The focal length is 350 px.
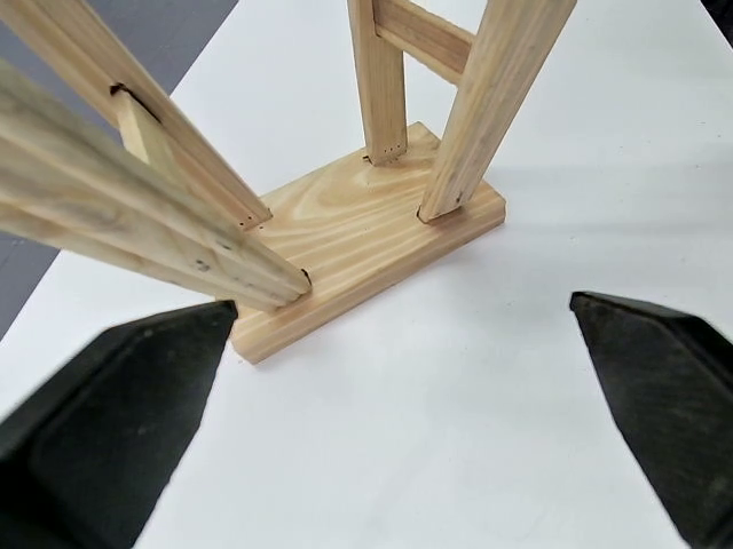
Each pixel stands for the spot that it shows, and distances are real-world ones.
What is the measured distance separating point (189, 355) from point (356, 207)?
0.214 m

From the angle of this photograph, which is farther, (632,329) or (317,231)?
(317,231)

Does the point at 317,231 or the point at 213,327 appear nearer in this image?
the point at 213,327

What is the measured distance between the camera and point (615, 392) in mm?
82

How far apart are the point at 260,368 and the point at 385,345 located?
9.1 centimetres

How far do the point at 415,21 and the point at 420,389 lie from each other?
21.0 cm

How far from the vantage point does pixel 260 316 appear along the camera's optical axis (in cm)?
23.5

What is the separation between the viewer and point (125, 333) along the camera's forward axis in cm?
6.5

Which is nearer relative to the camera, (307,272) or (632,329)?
(632,329)

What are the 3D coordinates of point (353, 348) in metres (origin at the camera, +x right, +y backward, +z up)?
(-0.023, -0.244, -0.040)

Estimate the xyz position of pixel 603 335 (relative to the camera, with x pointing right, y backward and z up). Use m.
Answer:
(0.053, -0.085, -0.011)

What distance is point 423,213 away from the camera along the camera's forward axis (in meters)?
0.251

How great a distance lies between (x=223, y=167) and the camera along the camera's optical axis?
0.229 m

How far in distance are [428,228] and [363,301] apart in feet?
0.239

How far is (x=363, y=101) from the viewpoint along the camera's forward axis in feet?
0.829

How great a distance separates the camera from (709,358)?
5.8 cm

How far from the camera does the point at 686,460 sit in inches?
2.44

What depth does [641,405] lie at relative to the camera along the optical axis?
73 millimetres

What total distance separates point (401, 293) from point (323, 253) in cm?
6.5

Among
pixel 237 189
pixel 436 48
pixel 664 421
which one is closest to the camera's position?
pixel 664 421

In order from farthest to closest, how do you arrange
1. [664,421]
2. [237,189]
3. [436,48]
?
[237,189] > [436,48] > [664,421]

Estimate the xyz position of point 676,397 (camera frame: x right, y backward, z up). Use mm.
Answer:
(54, -64, -20)

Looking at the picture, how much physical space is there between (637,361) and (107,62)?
0.754 feet
